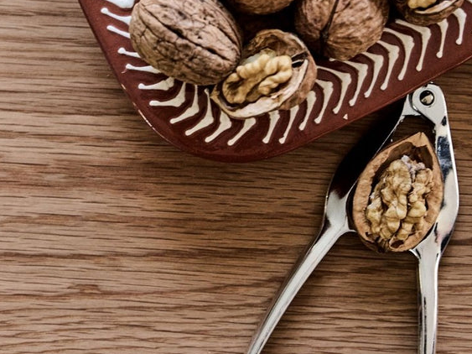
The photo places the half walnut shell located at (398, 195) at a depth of 0.410m.
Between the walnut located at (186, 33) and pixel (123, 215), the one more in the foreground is the walnut located at (186, 33).
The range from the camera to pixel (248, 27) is 0.389m.
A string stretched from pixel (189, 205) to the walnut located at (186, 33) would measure 0.087m.
